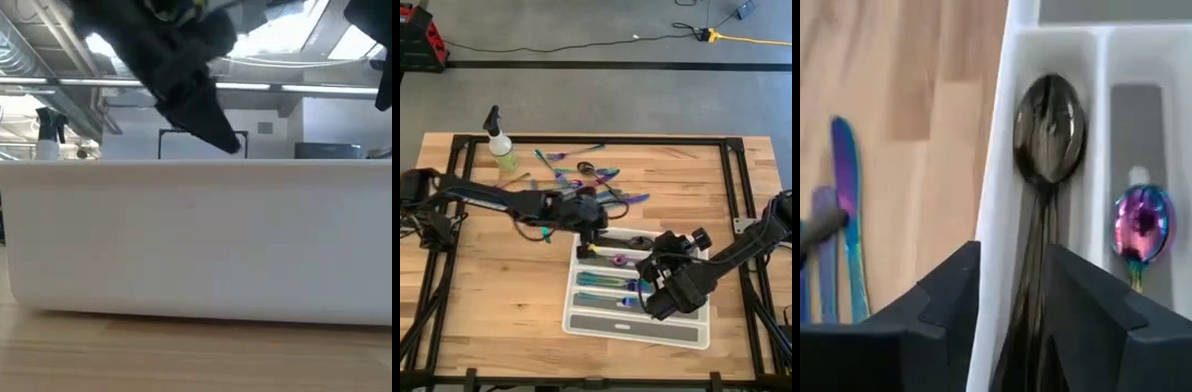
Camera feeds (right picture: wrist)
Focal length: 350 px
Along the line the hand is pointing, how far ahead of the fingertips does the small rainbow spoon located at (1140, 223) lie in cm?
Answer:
It's 8.6 centimeters.
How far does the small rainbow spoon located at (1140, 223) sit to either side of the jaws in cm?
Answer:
Estimate: 8.0 centimeters right.
